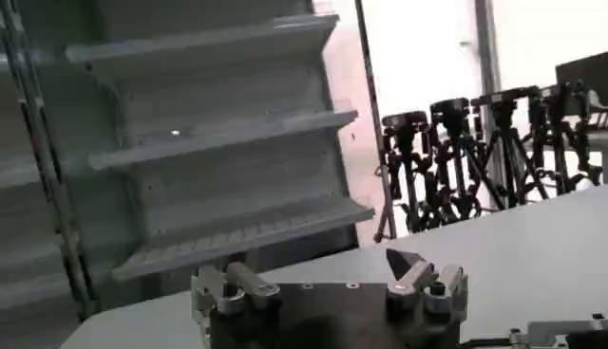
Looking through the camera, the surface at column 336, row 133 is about 1.48 metres away.
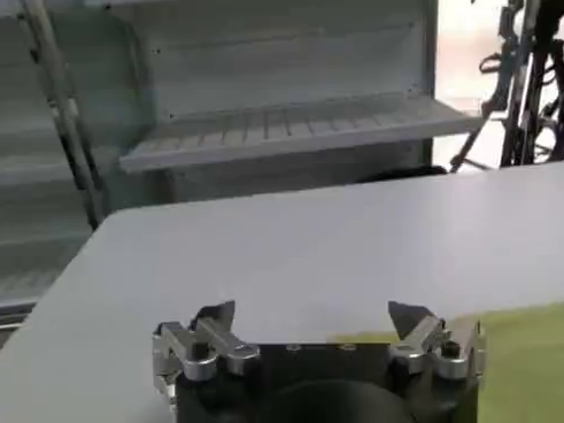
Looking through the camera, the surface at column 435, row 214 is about 0.40 metres away.
